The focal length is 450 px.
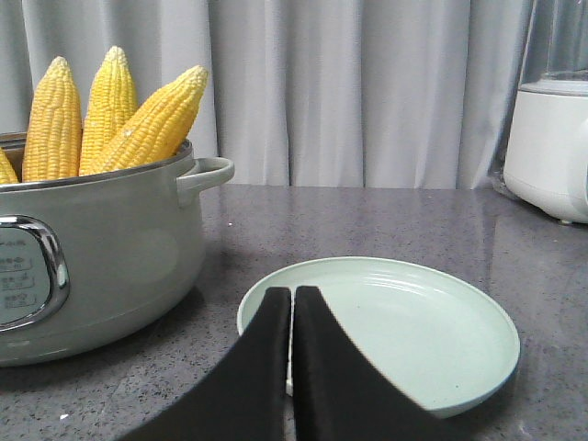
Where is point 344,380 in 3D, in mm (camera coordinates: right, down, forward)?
(8, 28, 75)

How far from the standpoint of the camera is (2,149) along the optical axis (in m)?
0.396

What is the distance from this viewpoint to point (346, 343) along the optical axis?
89 mm

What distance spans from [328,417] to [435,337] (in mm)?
303

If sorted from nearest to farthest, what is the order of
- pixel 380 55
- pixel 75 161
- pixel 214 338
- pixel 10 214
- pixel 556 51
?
pixel 10 214, pixel 214 338, pixel 75 161, pixel 556 51, pixel 380 55

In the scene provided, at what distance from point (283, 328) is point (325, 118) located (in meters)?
0.691

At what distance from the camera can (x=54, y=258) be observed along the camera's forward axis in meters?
0.281

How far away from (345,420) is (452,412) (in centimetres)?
22.1

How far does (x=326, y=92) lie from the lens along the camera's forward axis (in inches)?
29.43

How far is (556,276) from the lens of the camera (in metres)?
0.462

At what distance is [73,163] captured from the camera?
16.69 inches

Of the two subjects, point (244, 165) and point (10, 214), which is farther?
point (244, 165)

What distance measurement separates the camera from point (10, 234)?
0.268 metres

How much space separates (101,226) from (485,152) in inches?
25.06

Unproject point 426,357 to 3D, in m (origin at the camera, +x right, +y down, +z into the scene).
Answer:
(0.092, 0.105, 0.321)

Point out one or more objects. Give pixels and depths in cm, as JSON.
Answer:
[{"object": "white appliance", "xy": [551, 148], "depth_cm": 58.3}, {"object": "green plate", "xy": [496, 353], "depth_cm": 30.3}]

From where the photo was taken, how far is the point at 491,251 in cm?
52.0

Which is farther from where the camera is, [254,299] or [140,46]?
[140,46]
